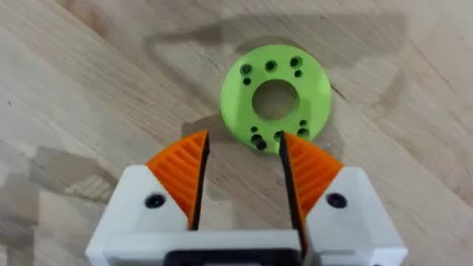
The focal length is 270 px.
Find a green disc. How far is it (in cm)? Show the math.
Location: (296, 69)
Edge pixels: (222, 116), (327, 78)
Apparent span = sqrt((327 - 222)**2 + (116 - 78)**2) = 112 px
Actual span ~ 8.8 cm
Distance from the camera = focal length * actual span / apparent span = 270 * 8.8 / 112 = 21.2 cm
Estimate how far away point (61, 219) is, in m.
0.273
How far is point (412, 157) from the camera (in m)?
0.248
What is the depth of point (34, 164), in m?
0.256
